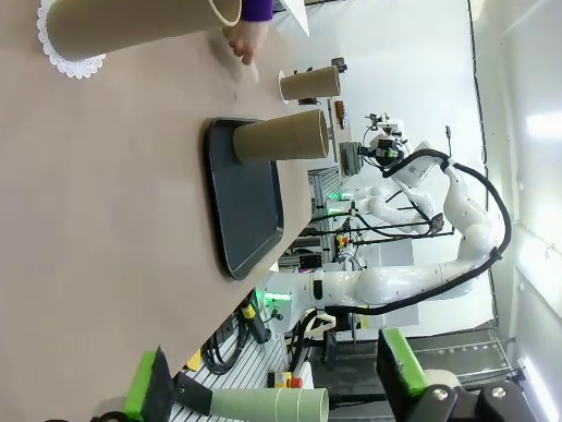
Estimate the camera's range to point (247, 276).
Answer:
approximately 72.9 centimeters
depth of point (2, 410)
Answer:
approximately 20.9 centimeters
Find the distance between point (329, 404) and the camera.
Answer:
approximately 78.5 centimeters
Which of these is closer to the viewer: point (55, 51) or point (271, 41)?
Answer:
point (55, 51)
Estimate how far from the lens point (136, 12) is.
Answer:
approximately 25.4 centimeters
